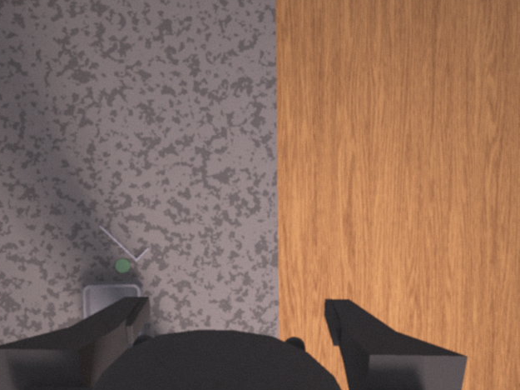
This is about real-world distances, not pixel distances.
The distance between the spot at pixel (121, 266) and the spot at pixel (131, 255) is 0.8 inches.
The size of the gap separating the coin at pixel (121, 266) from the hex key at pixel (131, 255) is 0.3 inches.
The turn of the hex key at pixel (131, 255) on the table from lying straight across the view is 45°.
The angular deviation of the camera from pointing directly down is 5°.
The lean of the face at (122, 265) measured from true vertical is 90°.
